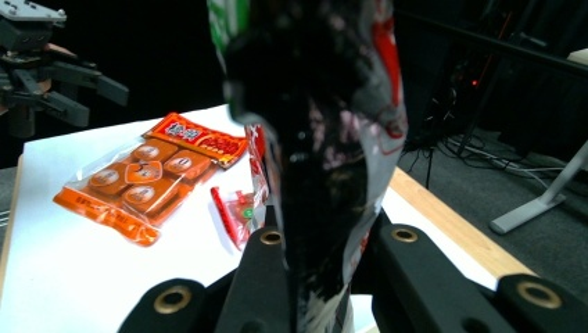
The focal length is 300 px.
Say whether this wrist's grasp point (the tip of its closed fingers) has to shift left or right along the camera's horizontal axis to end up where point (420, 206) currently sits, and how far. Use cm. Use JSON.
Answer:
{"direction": "right", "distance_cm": 19.2}

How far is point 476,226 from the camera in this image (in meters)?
1.33

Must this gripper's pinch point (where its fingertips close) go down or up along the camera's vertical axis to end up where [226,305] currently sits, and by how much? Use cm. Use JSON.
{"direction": "down", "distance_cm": 1.9}

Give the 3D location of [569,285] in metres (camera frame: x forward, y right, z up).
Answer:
(1.136, 1.043, -0.449)

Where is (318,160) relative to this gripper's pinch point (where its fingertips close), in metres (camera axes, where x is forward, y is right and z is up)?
(-0.065, -0.005, 0.008)

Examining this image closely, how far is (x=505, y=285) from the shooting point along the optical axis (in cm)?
5.9

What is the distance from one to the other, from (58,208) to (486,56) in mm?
2084

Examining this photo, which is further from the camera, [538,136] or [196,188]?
[538,136]

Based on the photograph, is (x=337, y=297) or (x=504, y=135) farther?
(x=504, y=135)

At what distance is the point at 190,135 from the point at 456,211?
1297mm

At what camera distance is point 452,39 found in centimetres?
104.7

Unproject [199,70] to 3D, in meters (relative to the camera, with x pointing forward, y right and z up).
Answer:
(1.190, -0.374, 0.381)

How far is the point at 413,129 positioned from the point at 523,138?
69.3 centimetres

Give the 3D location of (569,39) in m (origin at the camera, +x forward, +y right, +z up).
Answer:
(1.456, 1.336, 0.615)

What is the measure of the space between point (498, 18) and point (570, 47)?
35.6cm

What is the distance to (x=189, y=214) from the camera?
1.380 feet

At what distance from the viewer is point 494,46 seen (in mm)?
936

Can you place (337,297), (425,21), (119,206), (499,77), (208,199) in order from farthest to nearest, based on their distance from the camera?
(499,77)
(425,21)
(208,199)
(119,206)
(337,297)

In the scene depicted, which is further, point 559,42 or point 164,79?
point 559,42

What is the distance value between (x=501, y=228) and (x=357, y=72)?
5.131 feet

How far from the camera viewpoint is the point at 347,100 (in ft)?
0.15

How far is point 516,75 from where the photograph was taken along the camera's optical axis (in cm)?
169.0

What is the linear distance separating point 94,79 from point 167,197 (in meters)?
0.17

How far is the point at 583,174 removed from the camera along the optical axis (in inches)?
62.88

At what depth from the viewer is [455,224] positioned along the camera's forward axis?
0.46m

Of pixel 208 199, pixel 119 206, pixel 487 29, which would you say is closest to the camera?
pixel 119 206

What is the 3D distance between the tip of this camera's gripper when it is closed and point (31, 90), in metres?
0.34
